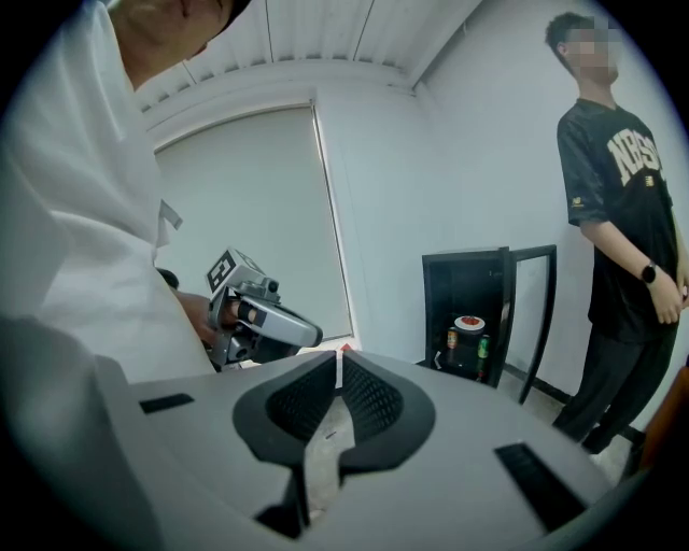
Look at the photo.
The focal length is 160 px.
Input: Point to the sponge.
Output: This image doesn't seem to have a sponge in it.
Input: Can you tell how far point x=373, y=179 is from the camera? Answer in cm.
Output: The distance from the camera to point x=373, y=179 is 109.1cm.
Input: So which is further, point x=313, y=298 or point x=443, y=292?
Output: Between point x=313, y=298 and point x=443, y=292, the greater distance from the camera belongs to point x=313, y=298.
